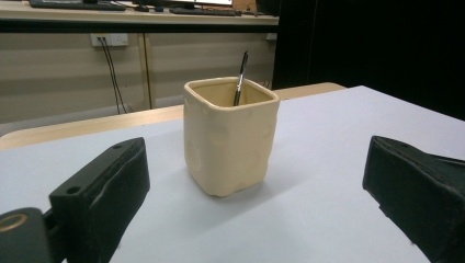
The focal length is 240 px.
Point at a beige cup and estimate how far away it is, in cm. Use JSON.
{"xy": [228, 130], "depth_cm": 21.2}
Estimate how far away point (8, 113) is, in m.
1.106
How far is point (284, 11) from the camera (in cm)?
130.3
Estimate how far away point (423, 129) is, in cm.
45.6
